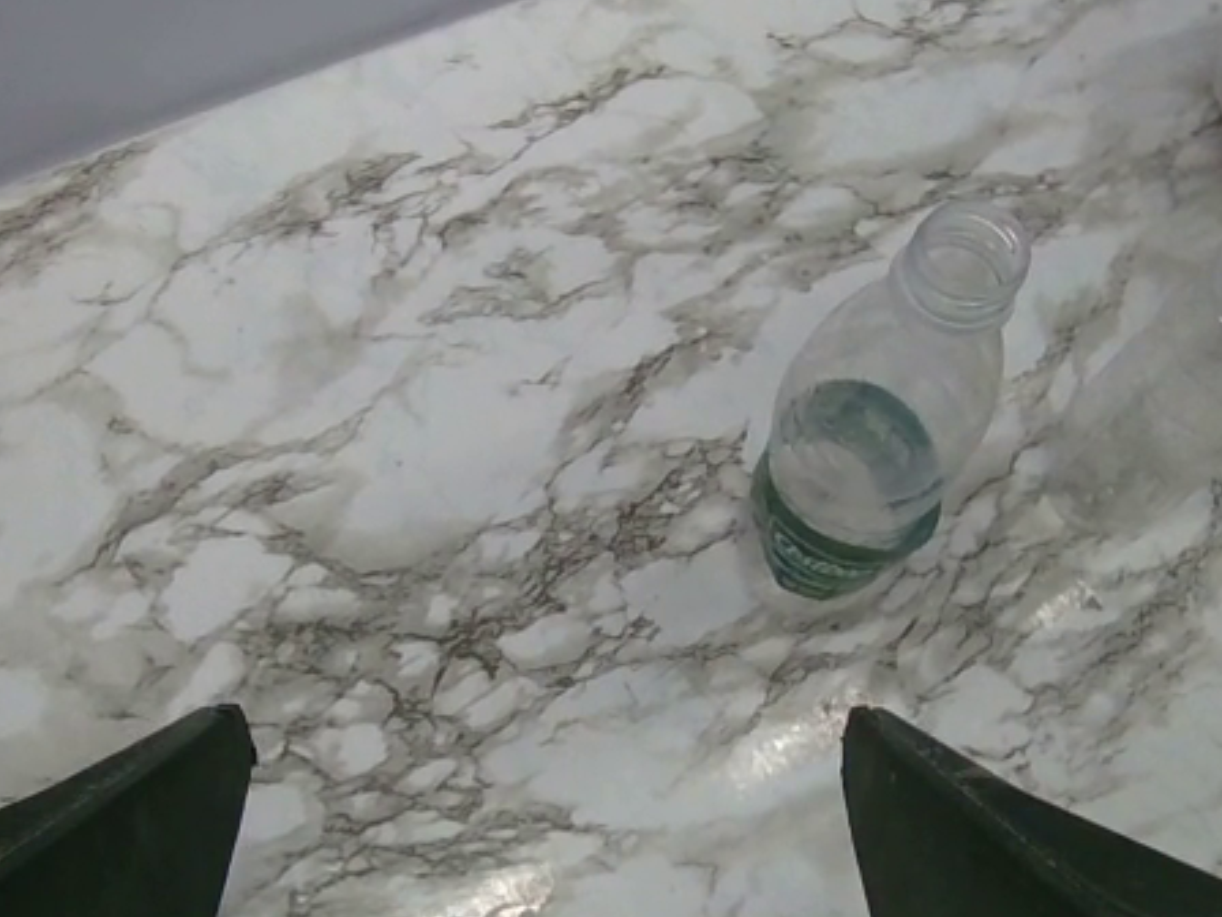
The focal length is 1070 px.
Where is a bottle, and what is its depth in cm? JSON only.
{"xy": [890, 391], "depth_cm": 29.9}
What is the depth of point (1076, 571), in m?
0.48
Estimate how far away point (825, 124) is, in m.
0.56
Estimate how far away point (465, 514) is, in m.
0.48
